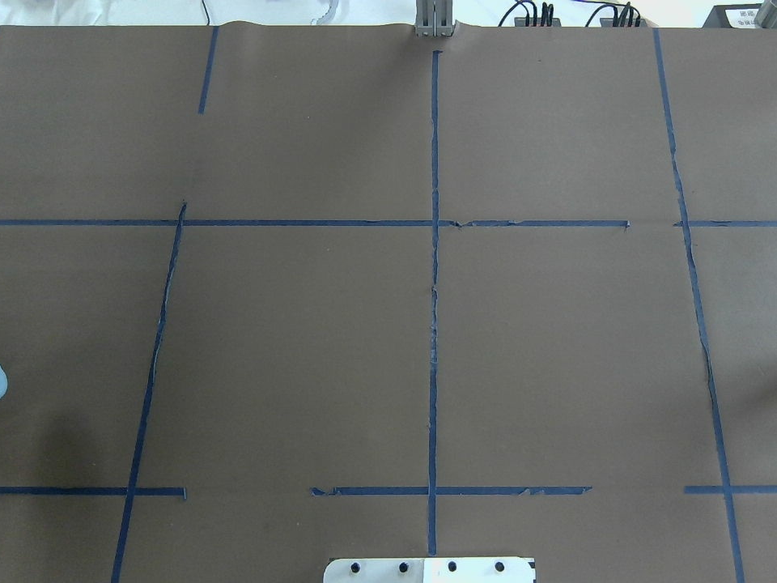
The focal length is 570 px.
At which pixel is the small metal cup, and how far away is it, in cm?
(773, 14), 107.6 cm
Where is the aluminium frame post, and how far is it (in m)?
(433, 18), 0.989 m
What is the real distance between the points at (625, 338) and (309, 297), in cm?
47.4
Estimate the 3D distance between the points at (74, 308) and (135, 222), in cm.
15.8
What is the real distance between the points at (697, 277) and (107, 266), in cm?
89.9
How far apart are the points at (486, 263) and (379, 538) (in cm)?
41.7
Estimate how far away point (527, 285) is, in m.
0.860
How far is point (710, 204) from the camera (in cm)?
91.1
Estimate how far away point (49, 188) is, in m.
0.912
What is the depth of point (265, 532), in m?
0.737
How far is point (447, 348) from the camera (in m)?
0.825
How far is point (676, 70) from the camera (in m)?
1.012
